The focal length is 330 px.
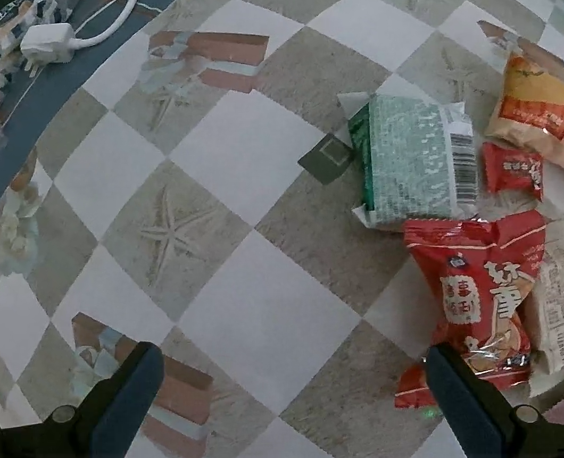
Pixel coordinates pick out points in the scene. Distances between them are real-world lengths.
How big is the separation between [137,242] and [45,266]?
75 millimetres

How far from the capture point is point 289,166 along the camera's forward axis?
16.4cm

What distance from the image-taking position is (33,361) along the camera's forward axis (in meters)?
0.154

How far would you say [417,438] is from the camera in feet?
0.410

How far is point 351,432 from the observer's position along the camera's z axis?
0.130 meters

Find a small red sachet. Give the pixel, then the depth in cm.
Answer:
(513, 167), 13.9 cm

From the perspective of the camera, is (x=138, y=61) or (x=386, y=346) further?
(x=138, y=61)

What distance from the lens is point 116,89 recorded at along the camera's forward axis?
0.193 m

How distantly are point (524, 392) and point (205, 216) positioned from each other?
195 mm

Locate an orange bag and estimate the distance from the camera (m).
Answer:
(556, 118), 0.121 m

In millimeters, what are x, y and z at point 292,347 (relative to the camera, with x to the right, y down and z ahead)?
(5, 54, 143)

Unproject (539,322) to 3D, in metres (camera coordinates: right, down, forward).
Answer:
(0.121, 0.041, 0.114)

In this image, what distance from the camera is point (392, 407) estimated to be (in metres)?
0.131

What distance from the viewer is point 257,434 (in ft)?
0.439

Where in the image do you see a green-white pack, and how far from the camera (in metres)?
(415, 160), 0.129 metres

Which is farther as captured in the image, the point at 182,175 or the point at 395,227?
the point at 182,175

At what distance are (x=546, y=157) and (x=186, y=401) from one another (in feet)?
0.782

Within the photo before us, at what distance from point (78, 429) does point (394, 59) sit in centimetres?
22.6

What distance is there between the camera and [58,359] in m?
0.153

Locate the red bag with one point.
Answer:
(479, 291)

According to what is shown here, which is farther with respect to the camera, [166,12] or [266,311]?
[166,12]
